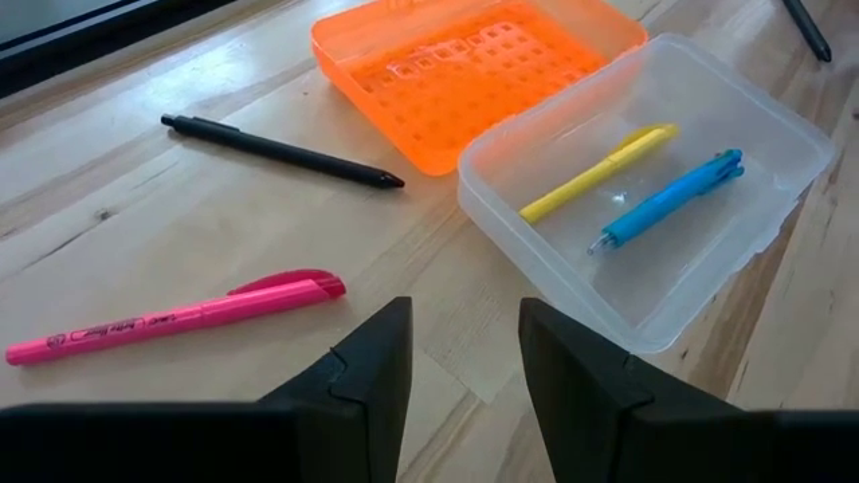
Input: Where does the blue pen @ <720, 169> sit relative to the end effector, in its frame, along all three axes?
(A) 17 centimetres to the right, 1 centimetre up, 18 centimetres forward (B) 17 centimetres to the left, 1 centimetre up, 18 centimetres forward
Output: A
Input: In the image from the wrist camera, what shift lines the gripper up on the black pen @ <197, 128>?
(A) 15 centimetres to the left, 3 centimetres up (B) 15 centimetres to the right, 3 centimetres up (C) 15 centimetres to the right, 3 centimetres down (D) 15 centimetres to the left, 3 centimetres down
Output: A
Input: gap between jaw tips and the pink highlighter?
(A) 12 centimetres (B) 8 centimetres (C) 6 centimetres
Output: A
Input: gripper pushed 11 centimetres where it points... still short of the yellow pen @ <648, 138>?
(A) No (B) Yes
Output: B
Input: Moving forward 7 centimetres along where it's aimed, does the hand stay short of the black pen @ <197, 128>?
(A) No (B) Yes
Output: B
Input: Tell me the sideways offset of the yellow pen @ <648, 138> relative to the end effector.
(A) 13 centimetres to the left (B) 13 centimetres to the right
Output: B
